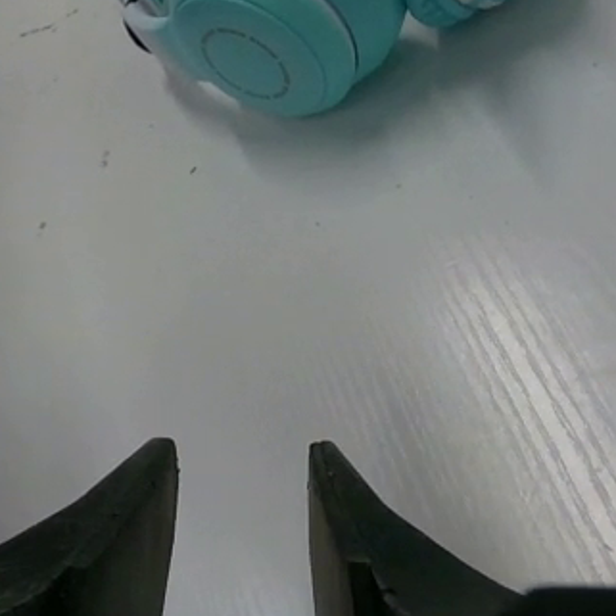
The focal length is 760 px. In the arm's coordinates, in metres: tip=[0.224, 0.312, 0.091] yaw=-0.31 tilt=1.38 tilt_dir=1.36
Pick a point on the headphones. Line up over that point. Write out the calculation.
Headphones: at (271, 2)
Going straight down, the gripper lands at: (368, 545)
Error right in the image ≈ 0.002 m
Error up in the image ≈ 0.149 m
Image right, in the arm's axes = (cos(yaw), sin(yaw)) = (cos(-0.31), sin(-0.31)) = (0.952, -0.305)
Image up, in the arm's axes = (-sin(yaw), cos(yaw)) = (0.305, 0.952)
Move = error right × image right + error up × image up = 0.002 × (0.952, -0.305) + 0.149 × (0.305, 0.952) = (0.047, 0.141) m
Target = tip + move = (0.224, 0.312) + (0.047, 0.141) = (0.271, 0.453) m
Distance to move = √(0.047² + 0.141²) = 0.149 m
Lined up already (within 0.02 m)? 0.149 ≥ 0.02, so no
